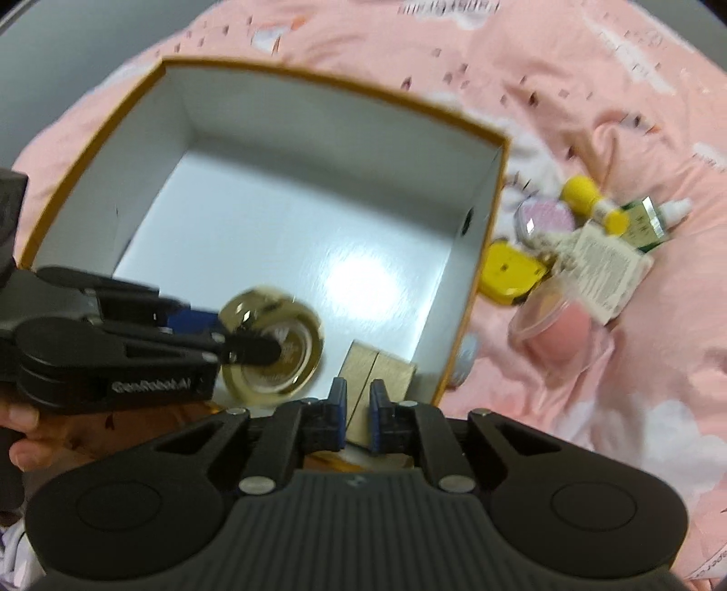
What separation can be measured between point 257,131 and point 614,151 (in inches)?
13.52

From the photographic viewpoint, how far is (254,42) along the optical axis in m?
0.37

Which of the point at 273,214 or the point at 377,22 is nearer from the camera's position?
the point at 273,214

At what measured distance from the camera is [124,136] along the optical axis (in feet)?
0.68

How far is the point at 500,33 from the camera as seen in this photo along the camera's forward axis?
33.1 centimetres

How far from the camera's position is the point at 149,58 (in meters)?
0.35

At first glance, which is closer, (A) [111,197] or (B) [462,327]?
(B) [462,327]

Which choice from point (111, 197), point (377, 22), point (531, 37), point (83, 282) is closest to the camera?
point (83, 282)

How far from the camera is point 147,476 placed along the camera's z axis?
0.163ft

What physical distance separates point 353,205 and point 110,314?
0.695ft

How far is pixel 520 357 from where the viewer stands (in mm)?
240

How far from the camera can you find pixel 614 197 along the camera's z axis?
0.25 meters

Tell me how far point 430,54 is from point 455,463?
0.40 m

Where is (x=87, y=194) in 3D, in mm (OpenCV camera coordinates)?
(-214, -87, 196)

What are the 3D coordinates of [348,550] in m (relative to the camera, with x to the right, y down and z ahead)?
(-0.001, 0.034, 0.038)

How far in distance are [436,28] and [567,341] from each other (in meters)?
0.47

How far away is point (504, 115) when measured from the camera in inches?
10.87

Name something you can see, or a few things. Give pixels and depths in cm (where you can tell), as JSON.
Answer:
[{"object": "clear shell", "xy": [557, 328]}, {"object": "white leaflet box", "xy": [609, 268], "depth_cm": 21.8}, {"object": "yellow-capped bottle", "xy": [591, 200], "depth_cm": 23.8}, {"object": "yellow case", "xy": [511, 273], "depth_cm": 25.5}, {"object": "pink quilt", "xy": [568, 82], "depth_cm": 30.0}, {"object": "matte gold cardboard carton", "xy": [380, 371]}]
